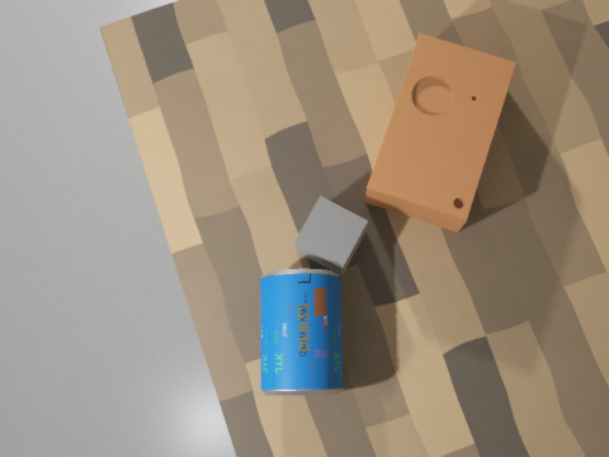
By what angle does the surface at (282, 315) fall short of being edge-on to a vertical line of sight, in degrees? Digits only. 66
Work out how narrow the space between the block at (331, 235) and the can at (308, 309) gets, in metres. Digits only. 0.005
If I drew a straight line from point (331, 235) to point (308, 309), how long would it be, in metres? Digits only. 0.076
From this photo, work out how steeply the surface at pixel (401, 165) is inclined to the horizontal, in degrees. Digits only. 0
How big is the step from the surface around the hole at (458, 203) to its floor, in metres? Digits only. 0.008
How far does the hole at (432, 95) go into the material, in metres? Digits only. 0.004
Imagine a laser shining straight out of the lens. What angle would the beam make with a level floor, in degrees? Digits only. 79
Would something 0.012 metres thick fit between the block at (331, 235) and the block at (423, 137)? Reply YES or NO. YES.
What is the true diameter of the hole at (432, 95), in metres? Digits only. 0.038
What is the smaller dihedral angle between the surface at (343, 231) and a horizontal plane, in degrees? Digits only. 0
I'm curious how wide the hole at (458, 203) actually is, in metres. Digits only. 0.010
